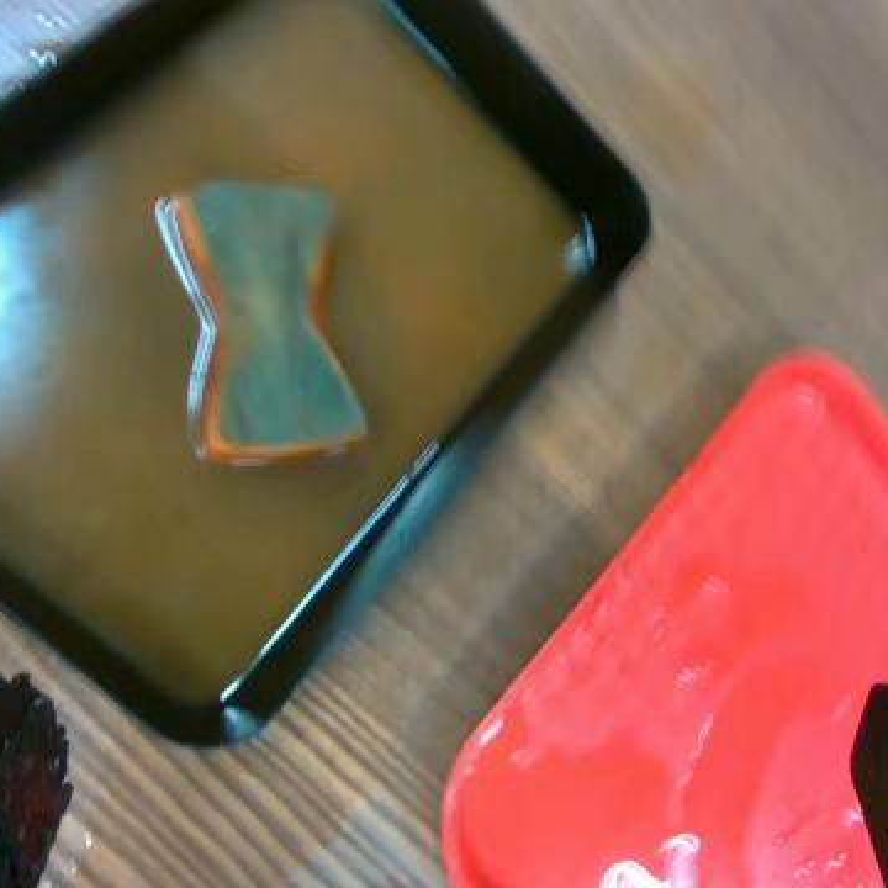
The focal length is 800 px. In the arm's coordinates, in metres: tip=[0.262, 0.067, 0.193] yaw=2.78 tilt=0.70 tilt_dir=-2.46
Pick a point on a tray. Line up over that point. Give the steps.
Tray: at (196, 640)
Spot straight below the gripper: (230, 613)
Gap right in the image ≈ -0.011 m
Gap up in the image ≈ -0.008 m
Image right, in the arm's axes = (cos(yaw), sin(yaw)) = (cos(2.78), sin(2.78)) = (-0.935, 0.354)
Image up, in the arm's axes = (-sin(yaw), cos(yaw)) = (-0.354, -0.935)
Move = gap right × image right + gap up × image up = -0.011 × (-0.935, 0.354) + (-0.008) × (-0.354, -0.935) = (0.013, 0.004) m
New position = tip + move = (0.262, 0.067) + (0.013, 0.004) = (0.275, 0.071) m
Length of the move = √(0.013² + 0.004²) = 0.014 m
Lined up to begin with (within 0.02 m)? 0.014 < 0.02, so yes
